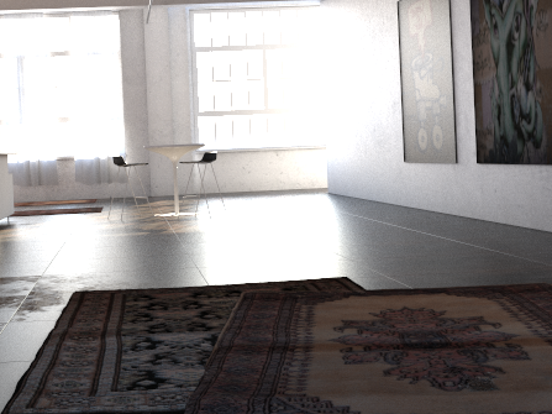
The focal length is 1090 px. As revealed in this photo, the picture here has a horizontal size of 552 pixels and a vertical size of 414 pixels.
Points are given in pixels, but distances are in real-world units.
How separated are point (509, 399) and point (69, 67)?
760 inches

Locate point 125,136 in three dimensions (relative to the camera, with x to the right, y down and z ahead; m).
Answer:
(-3.03, -1.42, 21.82)

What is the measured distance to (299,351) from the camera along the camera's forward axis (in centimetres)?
426

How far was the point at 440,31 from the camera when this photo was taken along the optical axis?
12.6 meters

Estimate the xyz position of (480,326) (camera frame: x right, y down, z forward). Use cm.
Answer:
(85, 50, 468)

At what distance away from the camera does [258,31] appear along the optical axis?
22.4m

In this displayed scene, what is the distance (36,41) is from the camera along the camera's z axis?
21521 mm

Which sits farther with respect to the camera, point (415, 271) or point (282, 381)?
point (415, 271)

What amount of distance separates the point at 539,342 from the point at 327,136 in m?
15.6

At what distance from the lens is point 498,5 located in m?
10.6

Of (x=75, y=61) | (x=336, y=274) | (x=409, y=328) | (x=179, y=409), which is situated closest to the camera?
(x=179, y=409)

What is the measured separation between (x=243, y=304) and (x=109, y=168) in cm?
1643

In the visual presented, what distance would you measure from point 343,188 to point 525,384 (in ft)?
49.5

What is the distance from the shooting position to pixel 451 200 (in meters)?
12.5

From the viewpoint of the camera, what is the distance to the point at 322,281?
658cm

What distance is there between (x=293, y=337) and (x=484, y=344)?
0.79m

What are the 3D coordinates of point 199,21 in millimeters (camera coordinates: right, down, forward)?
(-1570, -3795, 22201)

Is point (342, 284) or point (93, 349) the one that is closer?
point (93, 349)

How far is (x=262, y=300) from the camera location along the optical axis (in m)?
5.76

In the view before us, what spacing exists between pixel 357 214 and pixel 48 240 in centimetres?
399

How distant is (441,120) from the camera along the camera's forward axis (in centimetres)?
1273

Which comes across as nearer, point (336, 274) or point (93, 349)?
point (93, 349)

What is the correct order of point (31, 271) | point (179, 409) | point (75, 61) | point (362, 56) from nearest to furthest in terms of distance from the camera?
point (179, 409) < point (31, 271) < point (362, 56) < point (75, 61)
